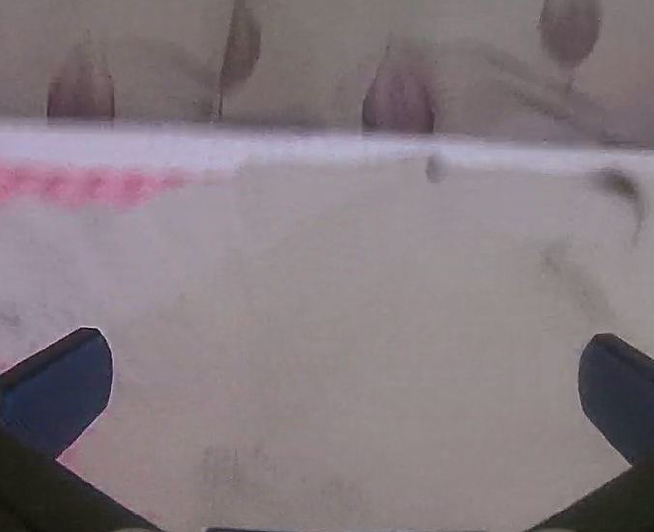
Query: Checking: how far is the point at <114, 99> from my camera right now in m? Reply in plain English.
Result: Looks like 0.531 m.
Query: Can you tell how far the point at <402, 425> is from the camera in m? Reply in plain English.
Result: The point at <402, 425> sits about 0.226 m away.
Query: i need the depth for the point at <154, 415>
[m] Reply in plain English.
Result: Roughly 0.232 m.
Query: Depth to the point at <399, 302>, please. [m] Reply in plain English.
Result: Its depth is about 0.276 m.
